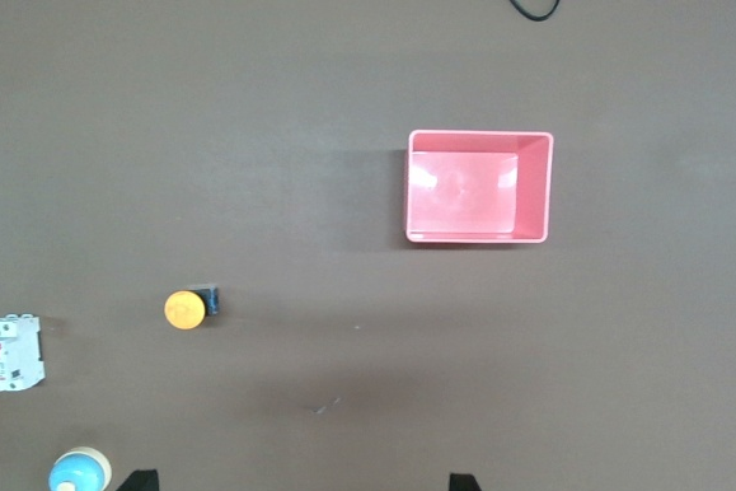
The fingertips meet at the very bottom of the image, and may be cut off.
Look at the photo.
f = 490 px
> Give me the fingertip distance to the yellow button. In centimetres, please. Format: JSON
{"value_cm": 36}
